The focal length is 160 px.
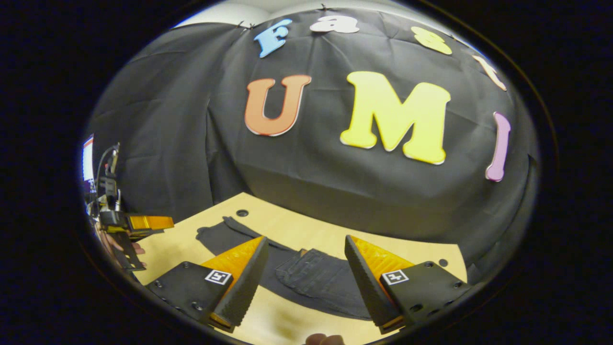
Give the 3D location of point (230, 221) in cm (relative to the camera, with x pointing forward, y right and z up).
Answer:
(48.7, -28.3, -18.8)

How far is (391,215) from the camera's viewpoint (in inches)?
18.85

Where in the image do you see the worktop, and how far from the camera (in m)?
(383,242), 0.486 m

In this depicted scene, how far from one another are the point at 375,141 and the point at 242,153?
581 mm

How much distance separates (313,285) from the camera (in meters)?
0.279

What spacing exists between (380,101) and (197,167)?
946mm

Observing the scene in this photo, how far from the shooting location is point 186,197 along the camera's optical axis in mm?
767

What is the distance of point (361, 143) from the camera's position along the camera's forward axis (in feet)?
1.550

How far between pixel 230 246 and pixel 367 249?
1.416 ft

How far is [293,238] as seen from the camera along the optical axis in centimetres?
48.6

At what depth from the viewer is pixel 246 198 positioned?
69.9 cm

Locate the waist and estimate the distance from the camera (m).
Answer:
[311, 273], 0.314 m

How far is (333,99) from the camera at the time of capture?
478mm

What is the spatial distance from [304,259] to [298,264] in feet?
0.078

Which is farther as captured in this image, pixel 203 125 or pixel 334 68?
pixel 203 125

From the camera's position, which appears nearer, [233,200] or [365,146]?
[365,146]

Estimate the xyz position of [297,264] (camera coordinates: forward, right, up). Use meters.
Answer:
(0.339, -0.026, -0.262)

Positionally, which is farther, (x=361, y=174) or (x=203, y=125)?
(x=203, y=125)

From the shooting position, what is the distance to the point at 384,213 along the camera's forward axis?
0.488m

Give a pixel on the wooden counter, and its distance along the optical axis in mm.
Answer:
(306, 232), 526 mm
